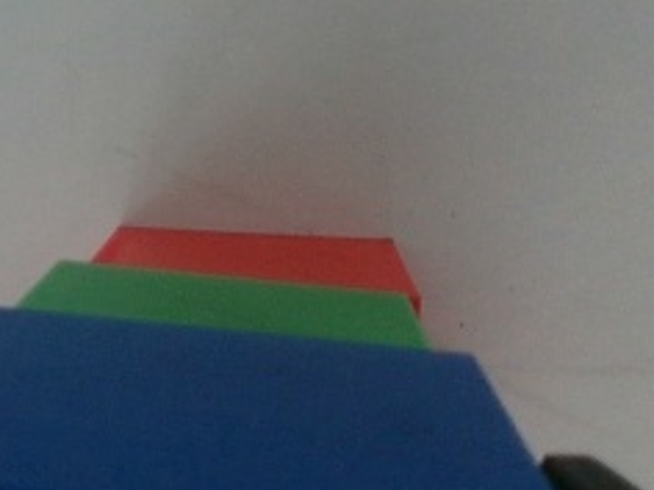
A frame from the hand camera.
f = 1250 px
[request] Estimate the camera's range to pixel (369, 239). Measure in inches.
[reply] 8.7 in.
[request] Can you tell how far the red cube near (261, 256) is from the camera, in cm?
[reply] 21.0 cm.
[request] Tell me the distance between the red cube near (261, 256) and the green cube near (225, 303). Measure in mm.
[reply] 37 mm.
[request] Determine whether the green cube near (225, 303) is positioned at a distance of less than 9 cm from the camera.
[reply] No.
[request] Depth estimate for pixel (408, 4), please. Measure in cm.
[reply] 21.4 cm.
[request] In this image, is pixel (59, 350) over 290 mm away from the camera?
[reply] No.
